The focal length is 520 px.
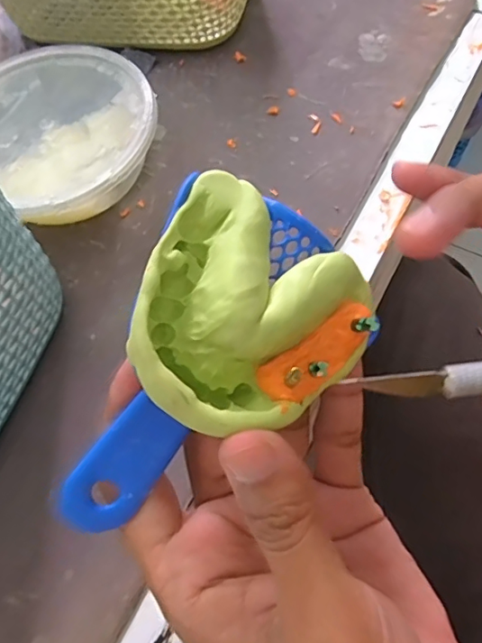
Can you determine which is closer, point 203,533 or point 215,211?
point 215,211

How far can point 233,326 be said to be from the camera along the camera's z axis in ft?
0.44

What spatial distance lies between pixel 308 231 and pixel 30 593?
0.564ft

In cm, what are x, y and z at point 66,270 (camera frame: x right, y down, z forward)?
(-8.5, -2.7, 26.5)

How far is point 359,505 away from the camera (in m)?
0.18

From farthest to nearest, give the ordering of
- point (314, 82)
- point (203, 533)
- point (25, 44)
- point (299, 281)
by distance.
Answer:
point (25, 44) > point (314, 82) > point (203, 533) > point (299, 281)

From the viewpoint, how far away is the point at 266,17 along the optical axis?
0.33m

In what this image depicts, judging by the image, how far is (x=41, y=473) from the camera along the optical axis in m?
0.23

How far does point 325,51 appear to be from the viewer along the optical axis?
0.998 feet

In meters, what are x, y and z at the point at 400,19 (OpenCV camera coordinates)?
(0.102, -0.193, 0.307)

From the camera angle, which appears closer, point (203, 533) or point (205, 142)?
point (203, 533)

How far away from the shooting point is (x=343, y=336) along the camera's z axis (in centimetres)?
14.7

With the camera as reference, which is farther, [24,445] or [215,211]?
[24,445]

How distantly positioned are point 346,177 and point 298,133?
0.04 m

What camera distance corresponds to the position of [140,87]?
25.2cm

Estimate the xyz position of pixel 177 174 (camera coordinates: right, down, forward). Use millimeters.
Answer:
(-33, -80, 279)

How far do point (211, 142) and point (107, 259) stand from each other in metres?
0.09

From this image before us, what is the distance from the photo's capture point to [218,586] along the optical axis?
0.16m

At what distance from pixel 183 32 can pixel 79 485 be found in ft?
0.86

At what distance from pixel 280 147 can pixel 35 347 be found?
159 millimetres

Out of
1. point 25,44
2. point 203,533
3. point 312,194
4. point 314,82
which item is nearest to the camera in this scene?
point 203,533

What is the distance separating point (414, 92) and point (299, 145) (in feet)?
0.25

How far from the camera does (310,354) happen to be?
5.73 inches
